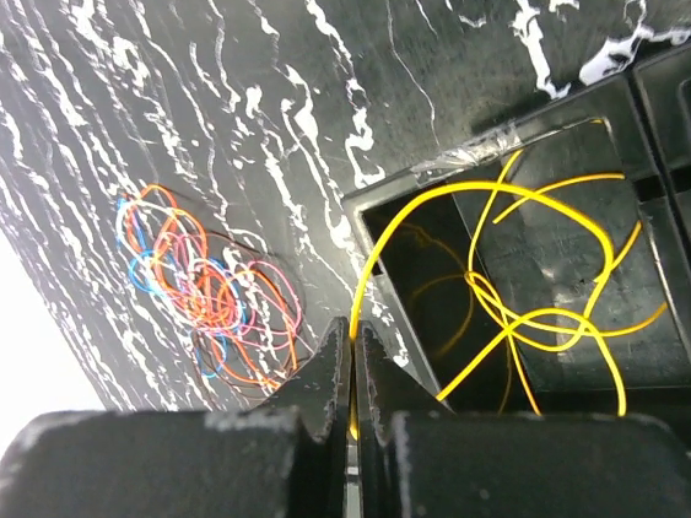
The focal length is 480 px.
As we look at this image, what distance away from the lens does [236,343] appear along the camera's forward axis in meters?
0.466

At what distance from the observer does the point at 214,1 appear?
31.6 cm

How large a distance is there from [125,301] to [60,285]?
18.8 centimetres

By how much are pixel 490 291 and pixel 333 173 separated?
0.123 meters

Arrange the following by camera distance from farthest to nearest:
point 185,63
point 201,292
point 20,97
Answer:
point 20,97 > point 201,292 > point 185,63

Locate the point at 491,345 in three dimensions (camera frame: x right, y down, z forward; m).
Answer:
(0.080, 0.047, 0.259)

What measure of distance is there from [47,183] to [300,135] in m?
0.427

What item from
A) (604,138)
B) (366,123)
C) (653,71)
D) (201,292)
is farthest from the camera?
(201,292)

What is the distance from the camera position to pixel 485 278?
0.269 metres

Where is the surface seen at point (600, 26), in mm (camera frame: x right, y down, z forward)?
(106, -96, 195)

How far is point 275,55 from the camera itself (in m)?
0.303

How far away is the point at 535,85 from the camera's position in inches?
8.60

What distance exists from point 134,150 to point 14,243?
1.479 ft

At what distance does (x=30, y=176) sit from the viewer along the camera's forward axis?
609mm

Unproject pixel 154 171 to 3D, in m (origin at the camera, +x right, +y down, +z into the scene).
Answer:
(-0.171, -0.079, 0.435)

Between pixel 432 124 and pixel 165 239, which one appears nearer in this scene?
pixel 432 124

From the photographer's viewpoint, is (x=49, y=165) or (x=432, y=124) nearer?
(x=432, y=124)

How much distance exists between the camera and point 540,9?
20.5cm

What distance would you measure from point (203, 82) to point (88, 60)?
154 mm

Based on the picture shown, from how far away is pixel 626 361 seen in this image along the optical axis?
241 millimetres

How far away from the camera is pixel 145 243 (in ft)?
1.630

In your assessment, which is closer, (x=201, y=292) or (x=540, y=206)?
(x=540, y=206)

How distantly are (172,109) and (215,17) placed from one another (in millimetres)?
93
